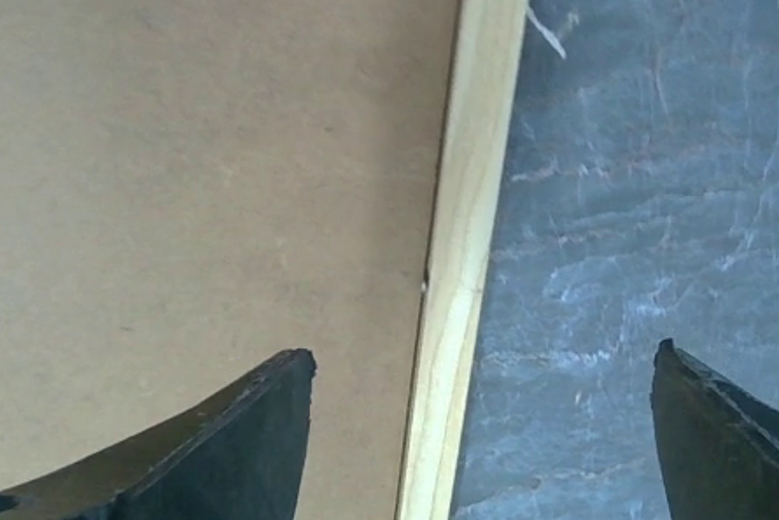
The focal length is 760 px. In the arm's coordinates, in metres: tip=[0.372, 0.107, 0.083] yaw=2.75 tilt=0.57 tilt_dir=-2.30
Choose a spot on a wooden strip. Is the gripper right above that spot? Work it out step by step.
Wooden strip: pixel (468, 158)
Where the gripper would land: (435, 261)
Gap right in the image ≈ 0.010 m
Gap up in the image ≈ 0.029 m
Image right, in the arm's axes = (cos(yaw), sin(yaw)) = (cos(2.75), sin(2.75)) = (-0.924, 0.382)
Image up, in the arm's axes = (-sin(yaw), cos(yaw)) = (-0.382, -0.924)
Move = gap right × image right + gap up × image up = 0.010 × (-0.924, 0.382) + 0.029 × (-0.382, -0.924) = (-0.020, -0.023) m
New position = tip + move = (0.372, 0.107) + (-0.020, -0.023) = (0.352, 0.084) m
Length of the move = √((-0.020)² + (-0.023)²) = 0.030 m
Lined up (within 0.02 m)? 0.030 ≥ 0.02, so no
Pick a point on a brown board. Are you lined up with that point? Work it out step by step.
Brown board: pixel (102, 56)
Where the gripper would land: (435, 261)
Gap right in the image ≈ -0.076 m
Gap up in the image ≈ 0.055 m
Image right, in the arm's axes = (cos(yaw), sin(yaw)) = (cos(2.75), sin(2.75)) = (-0.924, 0.382)
Image up, in the arm's axes = (-sin(yaw), cos(yaw)) = (-0.382, -0.924)
Move = gap right × image right + gap up × image up = -0.076 × (-0.924, 0.382) + 0.055 × (-0.382, -0.924) = (0.049, -0.080) m
New position = tip + move = (0.372, 0.107) + (0.049, -0.080) = (0.421, 0.027) m
Length of the move = √(0.049² + (-0.080)²) = 0.094 m
Lined up (within 0.02 m)? 0.094 ≥ 0.02, so no
